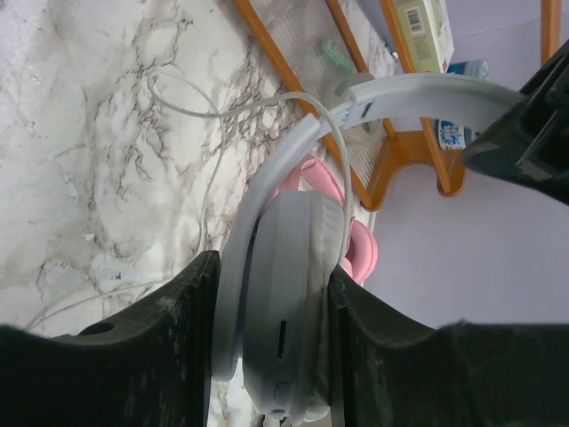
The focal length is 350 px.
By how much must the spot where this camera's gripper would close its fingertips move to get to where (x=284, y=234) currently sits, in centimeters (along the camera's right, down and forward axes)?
(0.5, -1.3, -3.5)

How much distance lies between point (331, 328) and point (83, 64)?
315mm

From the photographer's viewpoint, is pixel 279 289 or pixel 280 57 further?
pixel 280 57

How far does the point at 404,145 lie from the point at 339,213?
0.64 meters

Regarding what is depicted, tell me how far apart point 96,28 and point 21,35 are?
0.06m

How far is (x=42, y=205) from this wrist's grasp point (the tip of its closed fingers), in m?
0.22

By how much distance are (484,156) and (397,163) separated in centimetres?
55.0

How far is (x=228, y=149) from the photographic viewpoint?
41.3cm

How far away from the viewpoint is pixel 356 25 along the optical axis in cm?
62.3

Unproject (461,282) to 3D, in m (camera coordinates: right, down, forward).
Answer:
(0.307, 0.117, 0.609)

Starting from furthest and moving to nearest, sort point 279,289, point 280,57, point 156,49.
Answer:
1. point 280,57
2. point 156,49
3. point 279,289

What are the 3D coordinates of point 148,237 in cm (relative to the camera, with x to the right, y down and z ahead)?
(-13.6, 2.2, 34.3)

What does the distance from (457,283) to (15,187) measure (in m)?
0.63

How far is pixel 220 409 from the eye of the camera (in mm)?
100

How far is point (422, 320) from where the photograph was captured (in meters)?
0.64

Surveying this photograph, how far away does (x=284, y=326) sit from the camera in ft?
0.34

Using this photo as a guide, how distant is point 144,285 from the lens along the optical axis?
1.122 feet

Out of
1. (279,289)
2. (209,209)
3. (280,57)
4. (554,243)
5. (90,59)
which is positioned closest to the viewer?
(279,289)

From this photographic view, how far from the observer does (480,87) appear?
14.6 centimetres

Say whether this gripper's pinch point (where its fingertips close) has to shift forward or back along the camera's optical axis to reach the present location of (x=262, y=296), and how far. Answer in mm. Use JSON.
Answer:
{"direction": "back", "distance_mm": 44}

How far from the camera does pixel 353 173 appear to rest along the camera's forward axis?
607mm

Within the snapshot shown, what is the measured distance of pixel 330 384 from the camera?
0.250 feet

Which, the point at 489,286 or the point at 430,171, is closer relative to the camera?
the point at 489,286

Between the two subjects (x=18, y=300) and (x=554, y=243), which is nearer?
(x=18, y=300)

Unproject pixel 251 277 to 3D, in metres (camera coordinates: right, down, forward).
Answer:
(-0.011, 0.019, 0.111)

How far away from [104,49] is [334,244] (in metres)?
0.29

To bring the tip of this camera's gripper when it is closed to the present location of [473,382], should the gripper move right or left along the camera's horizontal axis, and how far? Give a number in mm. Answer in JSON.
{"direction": "right", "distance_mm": 22}
